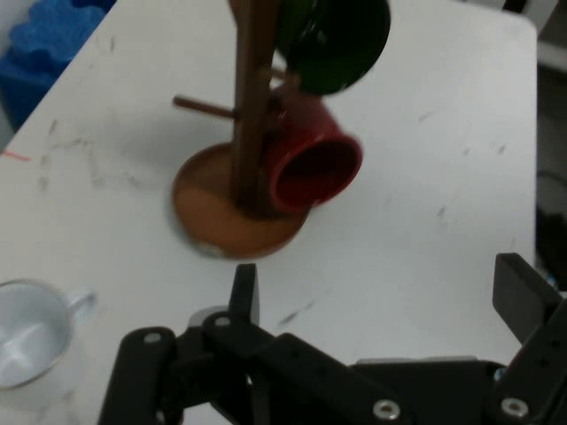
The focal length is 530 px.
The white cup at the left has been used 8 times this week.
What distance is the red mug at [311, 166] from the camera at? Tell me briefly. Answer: That's 54.6cm.
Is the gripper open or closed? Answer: Open
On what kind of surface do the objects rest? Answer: A white, scuffed tabletop
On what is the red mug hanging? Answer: A wooden mug stand
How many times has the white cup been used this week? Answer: The white cup has been used 8 times this week.
